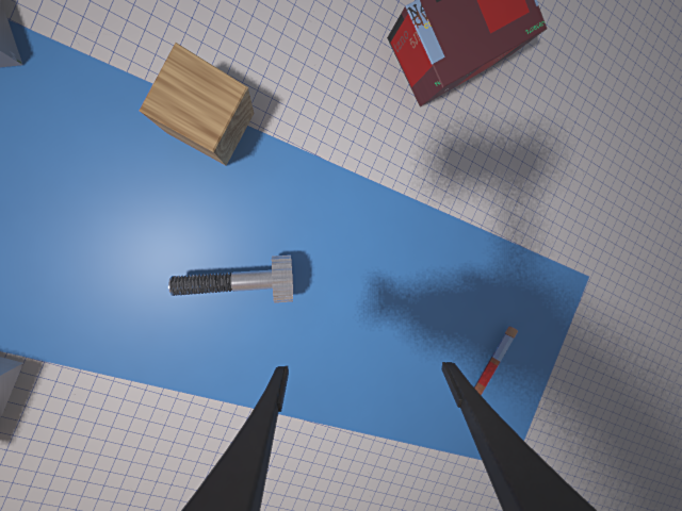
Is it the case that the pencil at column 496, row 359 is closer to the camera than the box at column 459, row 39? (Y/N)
N
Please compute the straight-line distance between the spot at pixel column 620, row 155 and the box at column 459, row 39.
Somewhere around 23.8 centimetres.
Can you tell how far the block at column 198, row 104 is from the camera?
19.2 centimetres from the camera.
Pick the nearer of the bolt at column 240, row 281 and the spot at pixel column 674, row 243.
The bolt at column 240, row 281 is closer to the camera.
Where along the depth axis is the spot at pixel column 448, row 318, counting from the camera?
The depth is 30.0 centimetres.
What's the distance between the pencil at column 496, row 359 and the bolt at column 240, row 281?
Around 26.5 centimetres.
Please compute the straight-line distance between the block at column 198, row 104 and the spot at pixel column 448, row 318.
27.9 centimetres
